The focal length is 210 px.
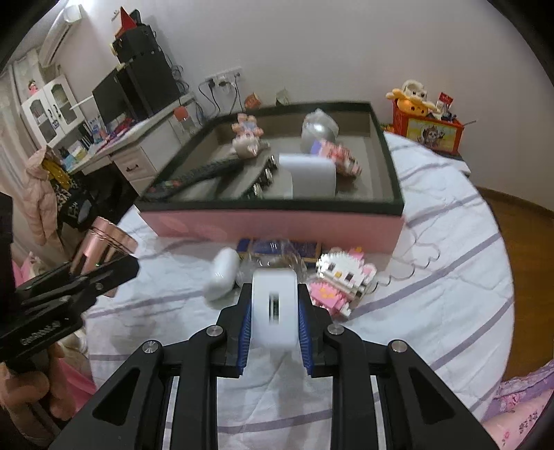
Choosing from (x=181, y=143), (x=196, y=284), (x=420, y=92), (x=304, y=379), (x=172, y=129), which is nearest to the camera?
(x=304, y=379)

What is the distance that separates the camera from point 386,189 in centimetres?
18.2

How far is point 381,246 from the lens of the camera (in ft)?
0.545

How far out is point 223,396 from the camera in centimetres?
12.7

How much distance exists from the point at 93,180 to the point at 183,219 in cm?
183.3

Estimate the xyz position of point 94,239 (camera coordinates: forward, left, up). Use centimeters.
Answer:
(12.1, 13.6, -0.1)

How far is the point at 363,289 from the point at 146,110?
123.1 centimetres

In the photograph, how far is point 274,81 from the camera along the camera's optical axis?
91.5 centimetres

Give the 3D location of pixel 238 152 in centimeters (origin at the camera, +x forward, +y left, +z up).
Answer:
(29.1, 5.1, 12.3)

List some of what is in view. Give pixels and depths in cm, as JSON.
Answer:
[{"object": "blue flat pack", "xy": [277, 248], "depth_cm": 18.7}, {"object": "white charger block", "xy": [274, 308], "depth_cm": 9.5}, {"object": "white earbud case", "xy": [221, 273], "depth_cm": 16.5}, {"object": "pink-white brick kitty", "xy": [342, 280], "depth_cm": 14.4}]

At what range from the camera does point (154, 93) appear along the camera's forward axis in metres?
0.824

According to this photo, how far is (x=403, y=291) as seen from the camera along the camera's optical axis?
0.480ft

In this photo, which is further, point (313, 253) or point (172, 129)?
point (172, 129)

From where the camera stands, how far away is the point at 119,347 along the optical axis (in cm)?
16.5

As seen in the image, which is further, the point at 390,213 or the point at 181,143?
the point at 181,143

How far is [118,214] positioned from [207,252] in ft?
5.534

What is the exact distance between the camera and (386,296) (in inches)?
5.85

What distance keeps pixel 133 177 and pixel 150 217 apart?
3.426ft
